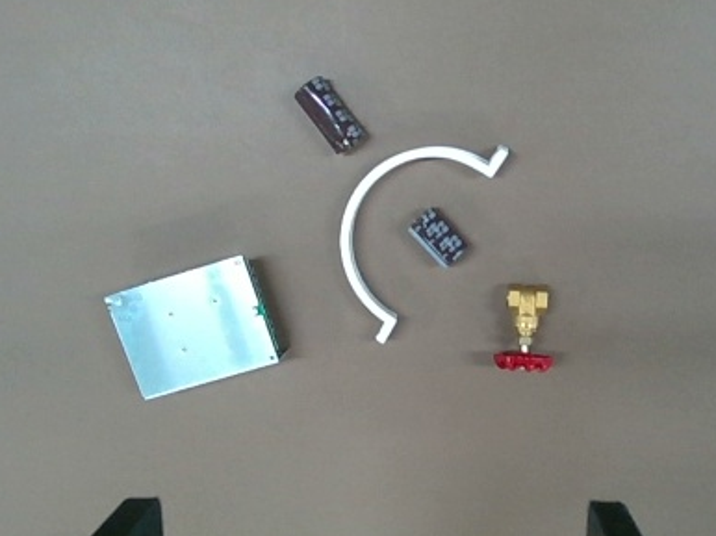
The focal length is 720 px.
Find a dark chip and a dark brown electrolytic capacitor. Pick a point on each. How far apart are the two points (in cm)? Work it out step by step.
Dark chip: at (433, 229), depth ≈ 62.1 cm
Dark brown electrolytic capacitor: at (316, 95), depth ≈ 59.5 cm
Difference across the image ≈ 14.6 cm
Depth difference = 62.1 - 59.5 = 2.6 cm
Total distance = √(difference across the image² + depth difference²) = √(14.6² + 2.6²) = 14.8 cm
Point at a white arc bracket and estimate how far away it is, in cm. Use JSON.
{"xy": [453, 154], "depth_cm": 60.9}
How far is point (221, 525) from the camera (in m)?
0.694
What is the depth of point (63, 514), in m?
0.698
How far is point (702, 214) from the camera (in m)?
0.623
